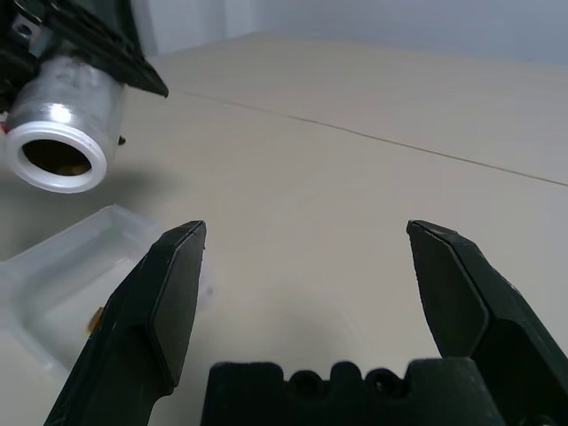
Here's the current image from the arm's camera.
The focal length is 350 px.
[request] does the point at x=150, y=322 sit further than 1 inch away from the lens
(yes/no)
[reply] yes
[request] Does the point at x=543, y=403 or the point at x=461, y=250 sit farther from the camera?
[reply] the point at x=461, y=250
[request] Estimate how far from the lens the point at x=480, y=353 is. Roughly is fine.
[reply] about 3 inches
